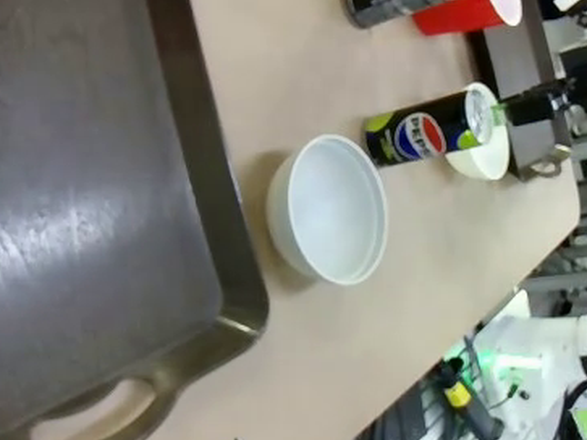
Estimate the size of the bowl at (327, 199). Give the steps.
Actual size: about 11.3 cm
Edge pixels: (326, 135), (326, 279)
Size in the image = 279 - 135 = 144 px
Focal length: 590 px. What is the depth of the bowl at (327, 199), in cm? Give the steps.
Distance = focal length * actual size / size in the image = 590 * 11.3 / 144 = 46.3 cm
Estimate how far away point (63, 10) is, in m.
0.32
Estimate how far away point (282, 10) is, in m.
0.48
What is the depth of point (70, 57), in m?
0.33
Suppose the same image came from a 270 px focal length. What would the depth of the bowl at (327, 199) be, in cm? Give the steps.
Distance = focal length * actual size / size in the image = 270 * 11.3 / 144 = 21.2 cm
